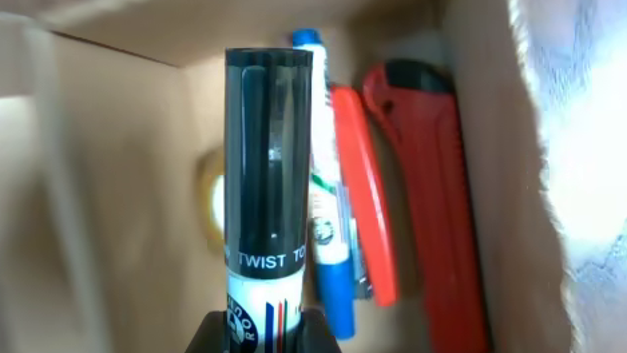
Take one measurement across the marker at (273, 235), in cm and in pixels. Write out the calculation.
Real span ~ 1.4 cm
Edge pixels: (224, 234), (304, 236)
Span in pixels = sqrt((304 - 224)**2 + (236 - 234)**2) = 80 px
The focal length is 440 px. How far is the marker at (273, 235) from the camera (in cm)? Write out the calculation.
Distance = focal length * real span / span in pixels = 440 * 1.4 / 80 = 7.7 cm
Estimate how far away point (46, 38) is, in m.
0.138
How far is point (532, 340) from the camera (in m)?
0.144
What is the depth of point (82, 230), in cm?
14.5
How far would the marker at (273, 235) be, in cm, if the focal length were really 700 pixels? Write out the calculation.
Distance = focal length * real span / span in pixels = 700 * 1.4 / 80 = 12.2 cm
